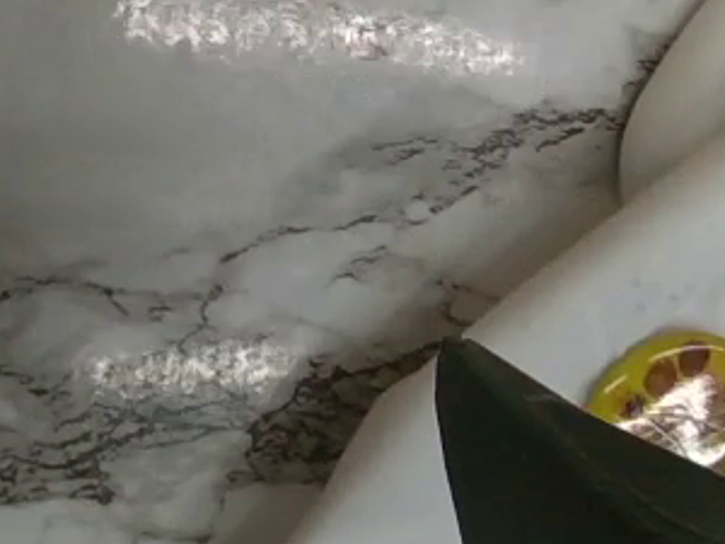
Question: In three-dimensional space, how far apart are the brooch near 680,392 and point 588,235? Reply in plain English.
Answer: The estimated distance from point 588,235 to the brooch near 680,392 is 4.1cm.

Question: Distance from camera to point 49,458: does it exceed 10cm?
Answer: yes

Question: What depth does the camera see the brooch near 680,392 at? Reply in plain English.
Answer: The distance from the camera to the brooch near 680,392 is 22.2cm.

